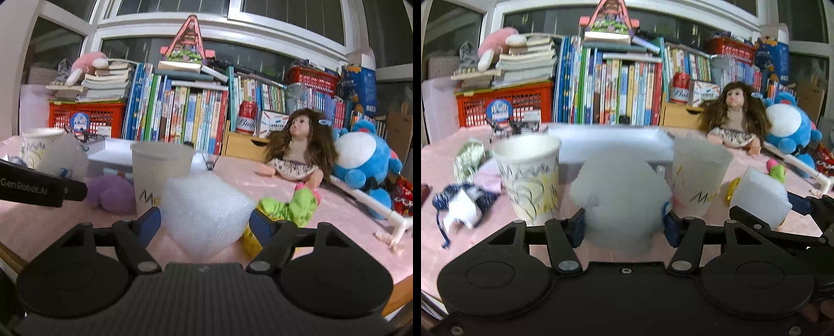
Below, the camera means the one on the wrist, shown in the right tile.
<question>The spot at pixel (480, 92): more than 13 inches from the lens or not?
(A) No (B) Yes</question>
<answer>B</answer>
<question>Is the spot at pixel (648, 38) out past 50 inches from the camera?
(A) Yes (B) No</question>
<answer>B</answer>
<question>Which of the spot at pixel (652, 67) or the spot at pixel (618, 129) is the shorter distance from the camera?
(A) the spot at pixel (618, 129) (B) the spot at pixel (652, 67)</question>
<answer>A</answer>
<question>Could you tell me how far apart the spot at pixel (480, 92) and the spot at pixel (618, 129) really are?
(A) 18.5 inches (B) 40.1 inches</question>
<answer>A</answer>
<question>Which of the spot at pixel (642, 137) and the spot at pixel (691, 70) is the camera farther from?
(A) the spot at pixel (691, 70) (B) the spot at pixel (642, 137)</question>
<answer>A</answer>
<question>How far off is the spot at pixel (642, 137) from the spot at pixel (472, 100)?
(A) 13.3 inches (B) 23.1 inches</question>
<answer>B</answer>
